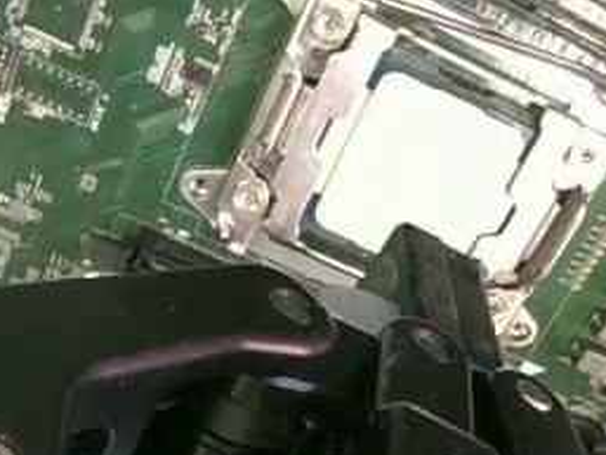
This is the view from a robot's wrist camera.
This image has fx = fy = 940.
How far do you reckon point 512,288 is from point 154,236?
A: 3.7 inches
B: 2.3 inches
A
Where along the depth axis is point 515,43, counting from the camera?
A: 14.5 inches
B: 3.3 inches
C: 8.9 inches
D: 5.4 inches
C
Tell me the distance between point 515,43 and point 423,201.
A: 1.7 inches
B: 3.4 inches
A
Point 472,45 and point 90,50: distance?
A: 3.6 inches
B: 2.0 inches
A
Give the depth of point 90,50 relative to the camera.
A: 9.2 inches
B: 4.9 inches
A
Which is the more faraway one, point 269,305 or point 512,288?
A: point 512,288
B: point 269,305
A
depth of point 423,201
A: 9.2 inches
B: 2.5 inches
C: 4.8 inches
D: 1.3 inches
A
